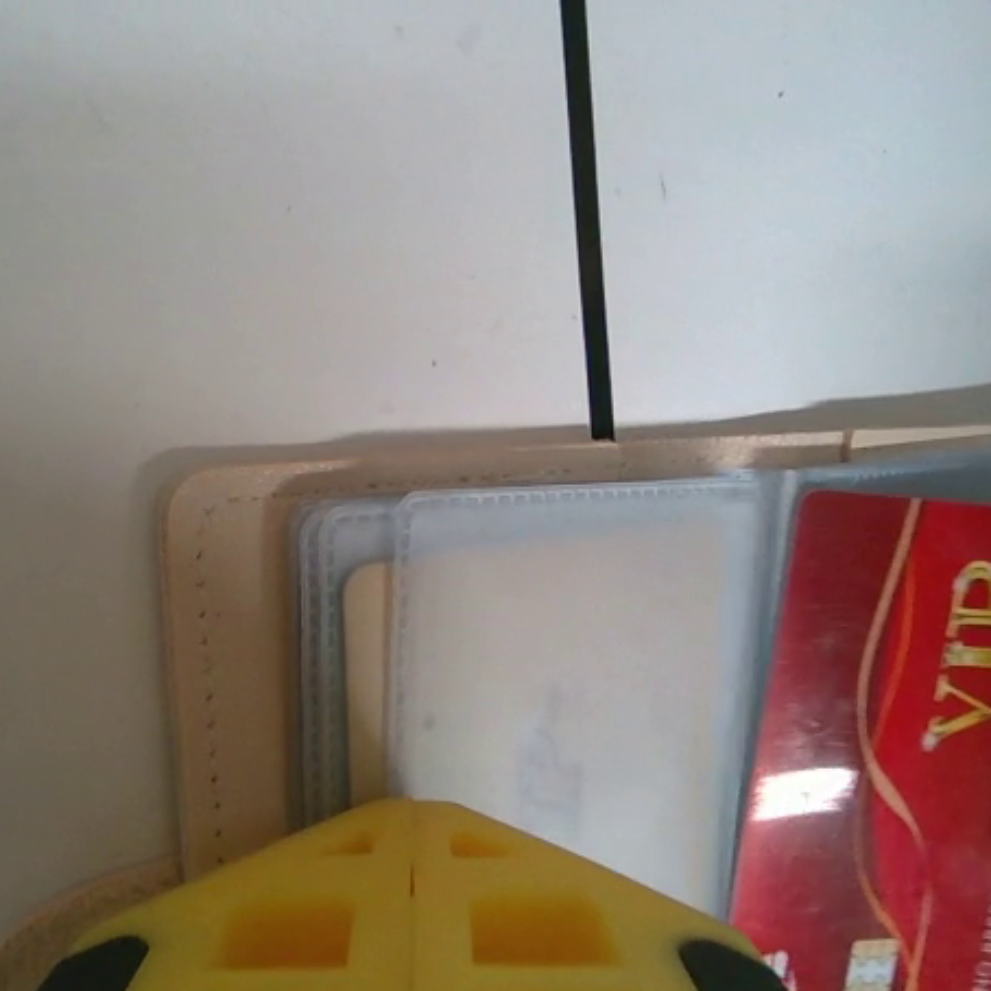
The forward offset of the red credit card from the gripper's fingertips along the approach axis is 3.6 cm.
